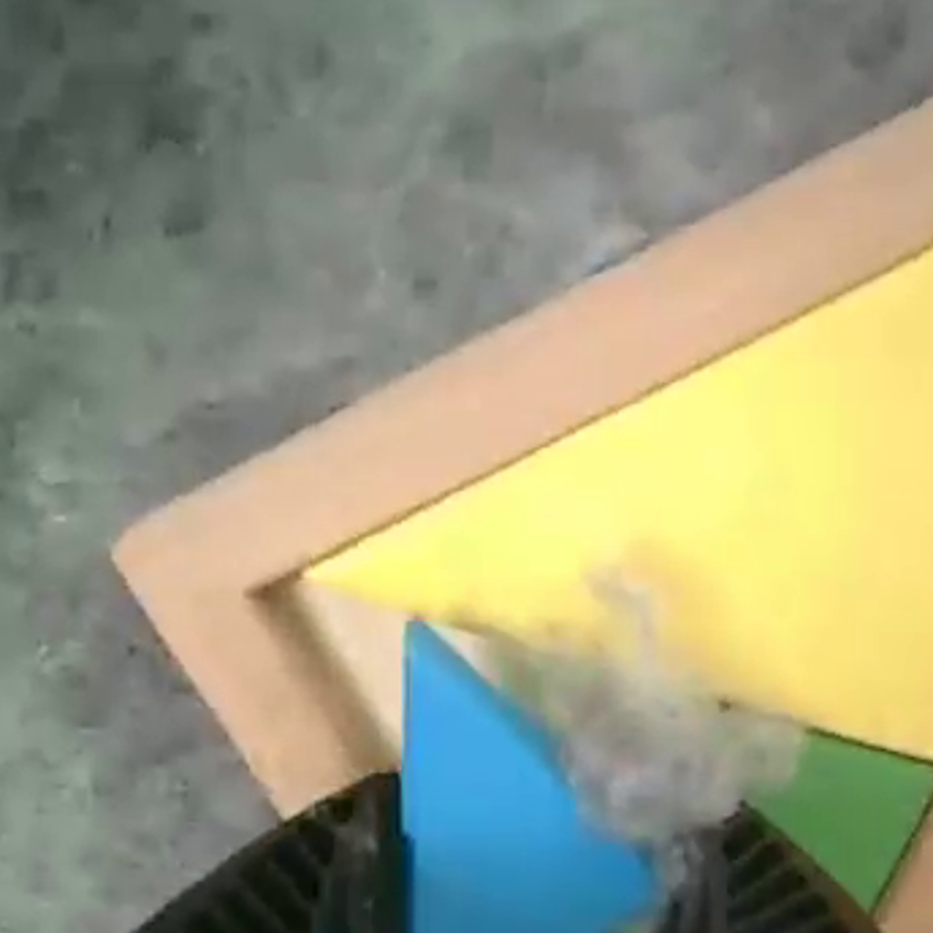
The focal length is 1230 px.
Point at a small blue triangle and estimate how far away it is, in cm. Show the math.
Pixel: (522, 885)
Edges: (411, 848), (639, 853)
Size in the image = √((639 − 411)² + (853 − 848)²) = 228 px
Physical size ≈ 2.1 cm
Depth = focal length × physical size / size in the image = 1230 × 2.1 / 228 = 11.3 cm
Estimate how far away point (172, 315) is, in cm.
11.7
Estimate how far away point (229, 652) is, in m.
0.12
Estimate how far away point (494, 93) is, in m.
0.11
